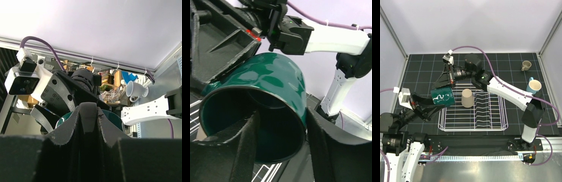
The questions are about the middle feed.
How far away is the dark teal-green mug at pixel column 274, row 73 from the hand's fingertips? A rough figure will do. ~4 cm
